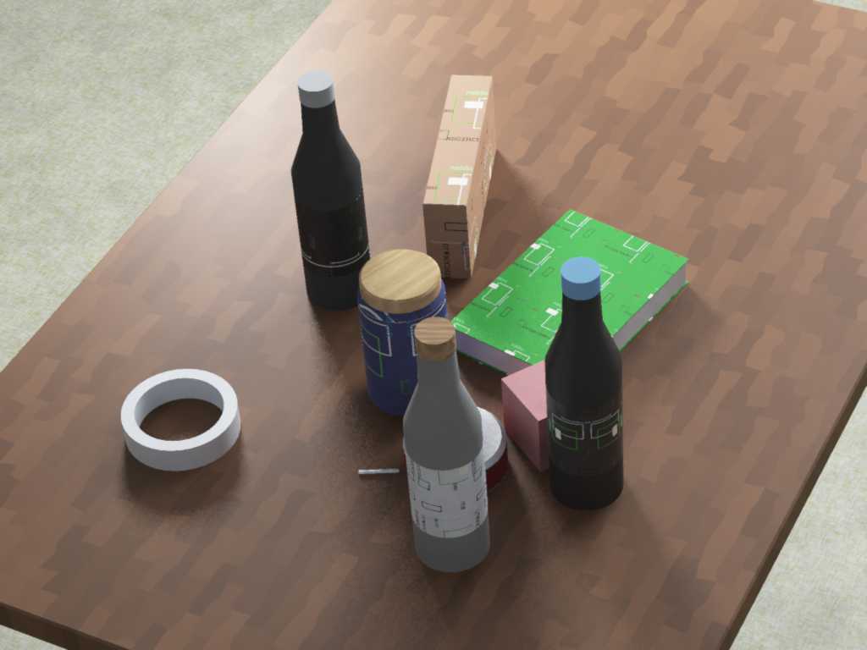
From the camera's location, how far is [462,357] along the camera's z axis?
2055 mm

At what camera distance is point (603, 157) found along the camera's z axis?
88.50 inches

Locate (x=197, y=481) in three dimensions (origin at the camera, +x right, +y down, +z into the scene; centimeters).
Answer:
(-19.5, 12.9, 196.4)

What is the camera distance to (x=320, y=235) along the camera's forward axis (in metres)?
2.053

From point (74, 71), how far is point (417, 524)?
196.0 cm

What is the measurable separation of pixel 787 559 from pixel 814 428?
892mm

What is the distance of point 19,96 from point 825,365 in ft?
6.244

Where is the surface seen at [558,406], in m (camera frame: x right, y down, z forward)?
(0.097, 0.063, 1.845)

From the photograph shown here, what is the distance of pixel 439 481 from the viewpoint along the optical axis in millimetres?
1804

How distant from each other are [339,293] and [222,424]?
0.187 meters

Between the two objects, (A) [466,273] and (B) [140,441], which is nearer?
(B) [140,441]

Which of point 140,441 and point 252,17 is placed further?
point 252,17

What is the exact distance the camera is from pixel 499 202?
220.8 cm

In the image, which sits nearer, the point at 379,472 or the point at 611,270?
the point at 379,472

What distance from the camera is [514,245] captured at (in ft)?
7.093

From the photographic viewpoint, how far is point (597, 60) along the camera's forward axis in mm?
2363

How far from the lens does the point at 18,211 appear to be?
11.191ft

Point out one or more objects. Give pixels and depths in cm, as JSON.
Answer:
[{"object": "jar", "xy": [393, 320], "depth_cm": 192.6}]
